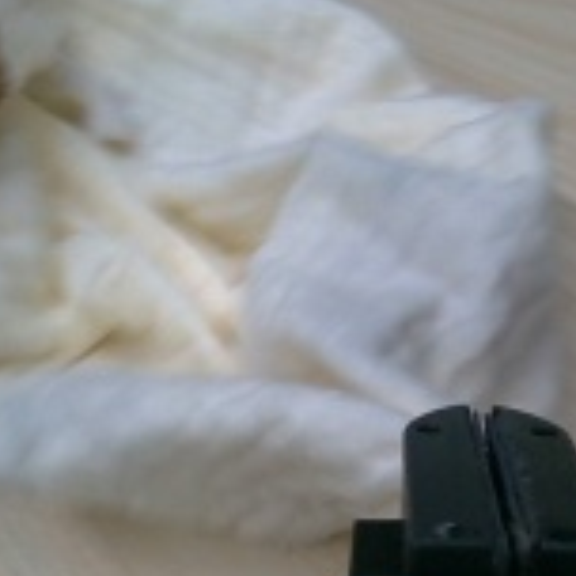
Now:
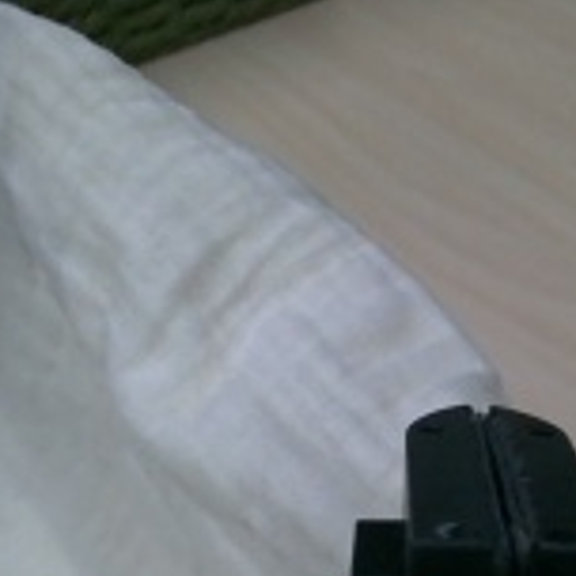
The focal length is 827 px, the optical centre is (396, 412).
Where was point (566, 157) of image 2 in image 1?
out of view
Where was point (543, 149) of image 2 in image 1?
out of view
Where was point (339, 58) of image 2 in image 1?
out of view
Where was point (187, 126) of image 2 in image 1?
out of view
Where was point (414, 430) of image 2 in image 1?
on the gripper
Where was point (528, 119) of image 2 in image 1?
out of view
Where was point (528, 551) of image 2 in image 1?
on the gripper
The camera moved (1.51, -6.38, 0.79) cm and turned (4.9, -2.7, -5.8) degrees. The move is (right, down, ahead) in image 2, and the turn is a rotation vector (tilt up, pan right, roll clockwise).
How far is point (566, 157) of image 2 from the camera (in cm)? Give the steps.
Match in image 1: out of view, so can't triangulate
Depth by eye ≈ 31.3 cm
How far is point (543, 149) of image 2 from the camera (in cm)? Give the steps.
Match in image 1: out of view, so can't triangulate
Depth by eye ≈ 31.7 cm
